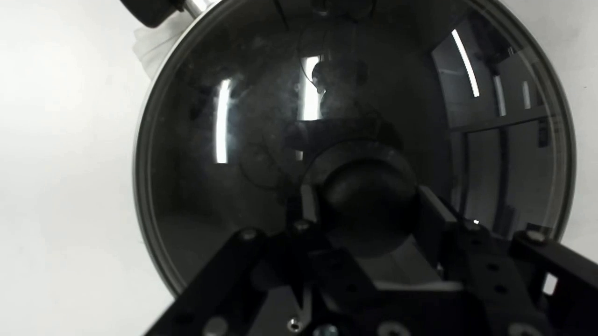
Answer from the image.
the spot at (507, 30) z-depth (inches): 7
the spot at (555, 139) / the spot at (359, 119) distance (inches): 4
the spot at (484, 116) / the spot at (218, 256) distance (inches): 7
the spot at (218, 256) or the spot at (555, 139) in front: spot at (218, 256)
the spot at (359, 119) depth (from camera) (inches): 8
the spot at (484, 116) distance from viewpoint (inches): 8
